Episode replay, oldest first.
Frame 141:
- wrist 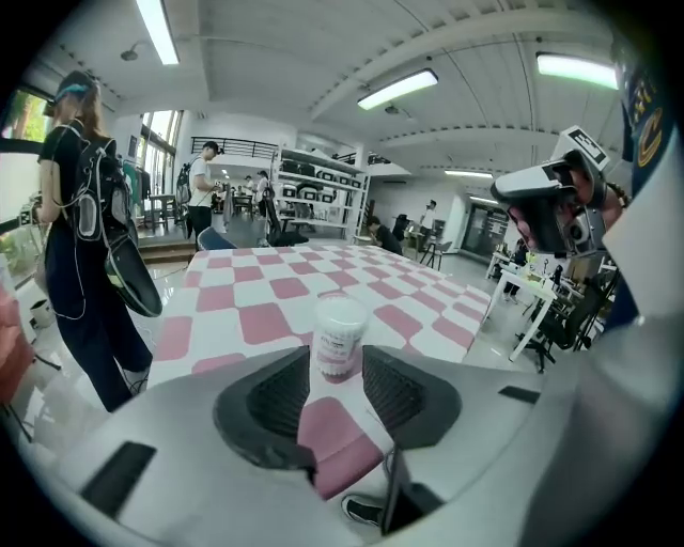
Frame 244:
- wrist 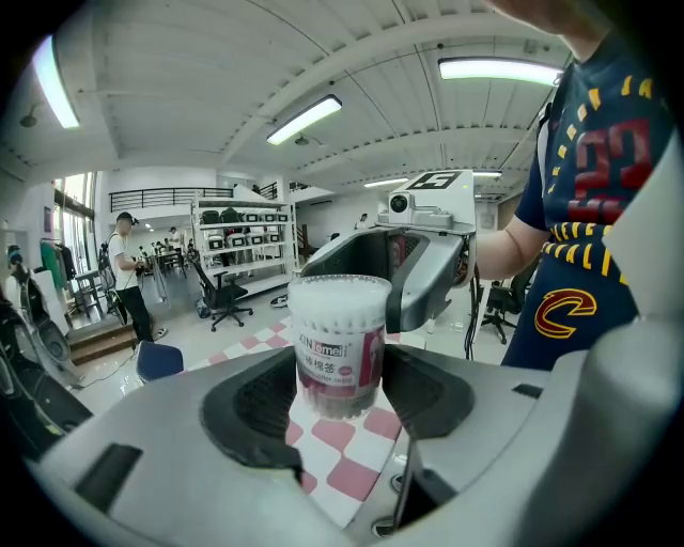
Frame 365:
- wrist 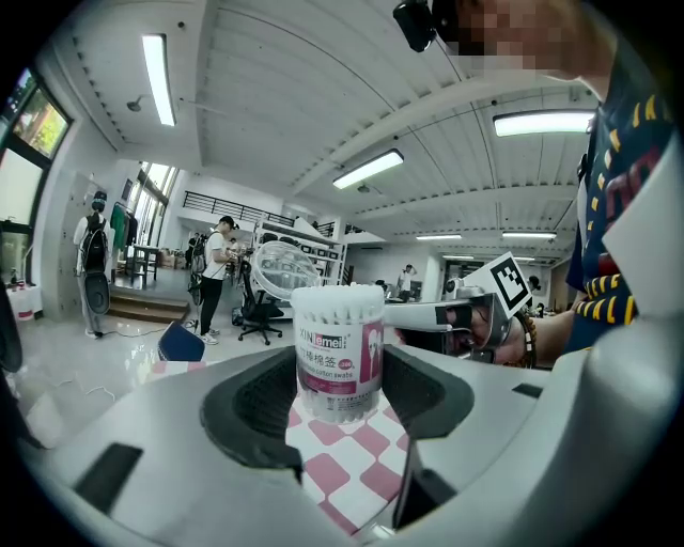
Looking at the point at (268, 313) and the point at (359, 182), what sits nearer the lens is the point at (268, 313).
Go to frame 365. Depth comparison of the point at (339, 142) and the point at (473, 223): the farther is the point at (473, 223).
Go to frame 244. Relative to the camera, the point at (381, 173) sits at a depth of 428 cm.
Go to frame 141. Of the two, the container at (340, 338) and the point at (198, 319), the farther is the point at (198, 319).
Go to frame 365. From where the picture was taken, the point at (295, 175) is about 287 cm away.
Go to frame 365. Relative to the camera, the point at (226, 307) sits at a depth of 312 cm.
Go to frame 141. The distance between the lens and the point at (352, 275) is 44 cm.
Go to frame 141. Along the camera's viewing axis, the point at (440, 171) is 427 cm out.
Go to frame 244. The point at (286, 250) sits 394 cm from the camera.
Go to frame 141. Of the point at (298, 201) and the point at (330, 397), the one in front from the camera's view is the point at (330, 397).
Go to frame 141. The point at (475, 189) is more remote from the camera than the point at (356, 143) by 132 cm.
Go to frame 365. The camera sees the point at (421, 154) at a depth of 178 cm.
